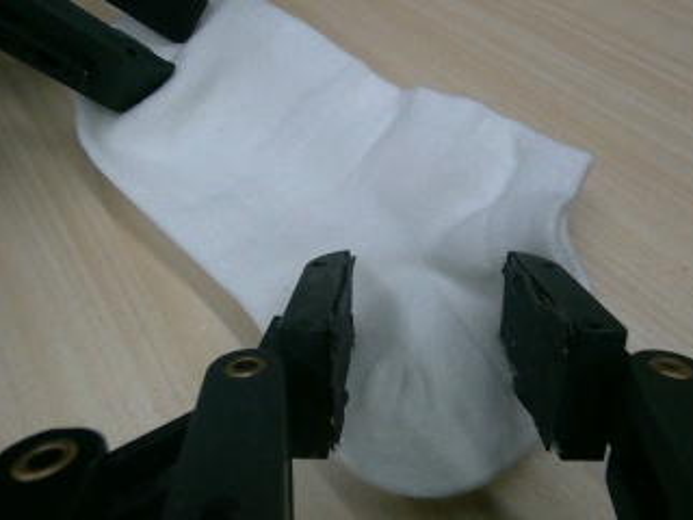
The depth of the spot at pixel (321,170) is 0.13 metres.
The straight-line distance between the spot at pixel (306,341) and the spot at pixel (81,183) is 0.12 metres.
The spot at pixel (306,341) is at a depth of 0.07 metres.
